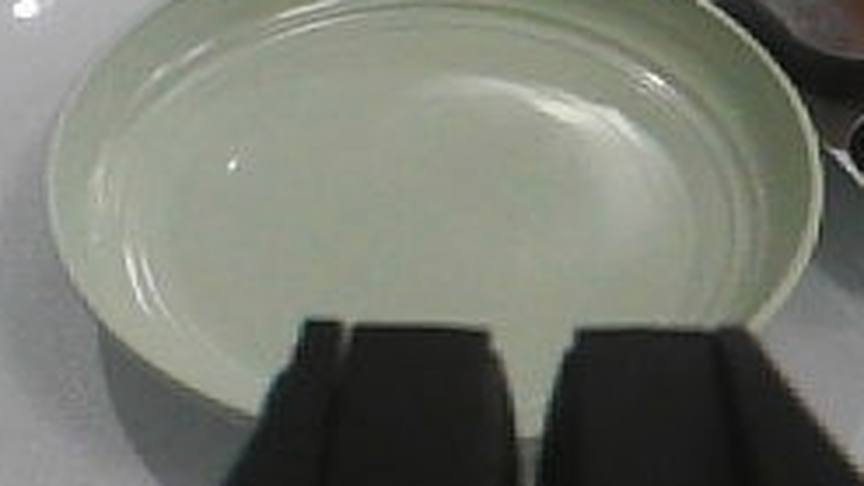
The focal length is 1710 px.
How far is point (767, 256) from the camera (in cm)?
43.1
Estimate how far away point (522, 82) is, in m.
0.495
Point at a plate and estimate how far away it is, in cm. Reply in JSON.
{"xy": [501, 134], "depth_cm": 47.8}
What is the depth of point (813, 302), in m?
0.443
